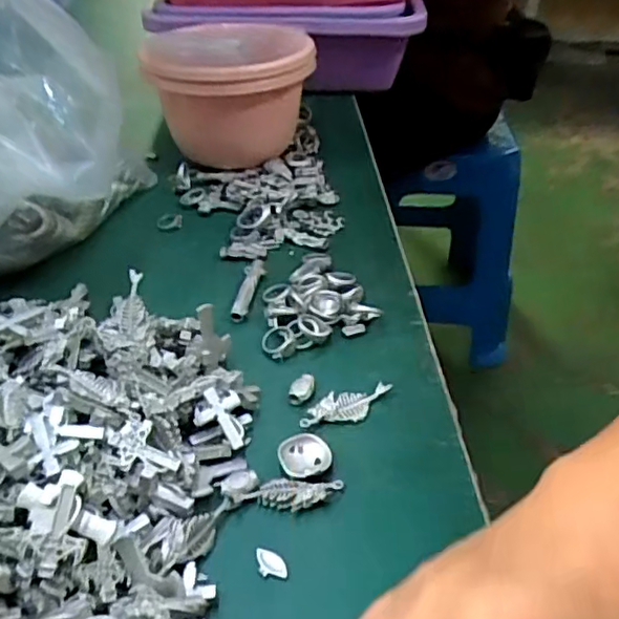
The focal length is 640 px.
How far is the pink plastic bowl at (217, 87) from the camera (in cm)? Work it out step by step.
Edges: (140, 66), (316, 66)
True size ≈ 15.4 cm
Apparent size = 316 - 140 = 176 px
Depth = focal length × true size / apparent size = 640 × 15.4 / 176 = 56.0 cm
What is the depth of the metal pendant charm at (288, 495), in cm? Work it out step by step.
Edges: (233, 499), (344, 484)
True size ≈ 5.6 cm
Apparent size = √((344 - 233)² + (499 - 484)²) = 112 px
Depth = focal length × true size / apparent size = 640 × 5.6 / 112 = 32.0 cm
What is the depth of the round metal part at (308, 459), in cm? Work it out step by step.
Edges: (277, 456), (332, 456)
True size ≈ 2.9 cm
Apparent size = 332 - 277 = 55 px
Depth = focal length × true size / apparent size = 640 × 2.9 / 55 = 33.7 cm
